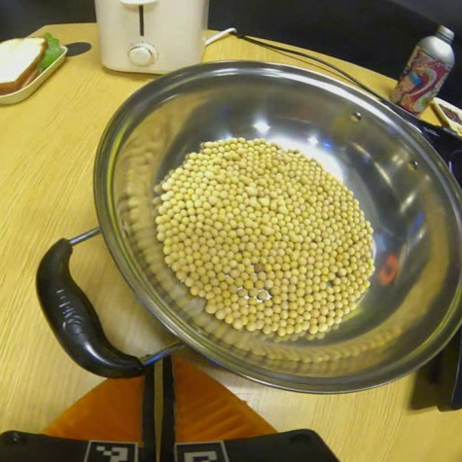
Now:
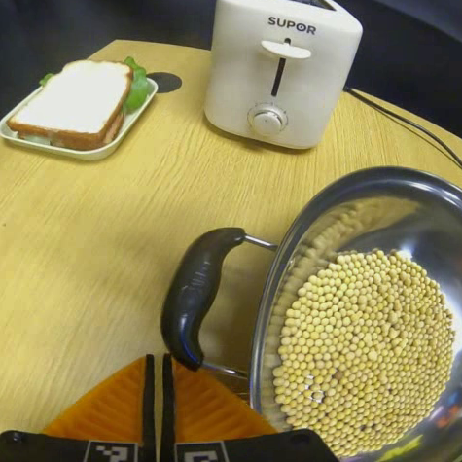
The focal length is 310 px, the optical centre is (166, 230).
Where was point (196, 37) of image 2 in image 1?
hidden
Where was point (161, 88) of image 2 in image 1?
[72, 52]
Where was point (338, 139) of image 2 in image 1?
hidden
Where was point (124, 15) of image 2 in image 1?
[52, 5]
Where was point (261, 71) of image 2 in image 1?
[128, 20]
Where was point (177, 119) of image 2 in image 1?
[82, 69]
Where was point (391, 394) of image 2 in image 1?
[285, 250]
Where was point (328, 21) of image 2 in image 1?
out of view
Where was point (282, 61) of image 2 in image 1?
[140, 9]
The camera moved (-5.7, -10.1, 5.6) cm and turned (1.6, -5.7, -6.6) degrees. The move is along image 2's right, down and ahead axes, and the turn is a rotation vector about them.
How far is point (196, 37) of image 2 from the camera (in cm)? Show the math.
Same point in image 1: hidden, so can't triangulate
Depth by eye ≈ 39.8 cm
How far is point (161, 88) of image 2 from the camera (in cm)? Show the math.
Same point in image 1: (72, 52)
Lens distortion: too large to triangulate
Depth by eye ≈ 32.0 cm
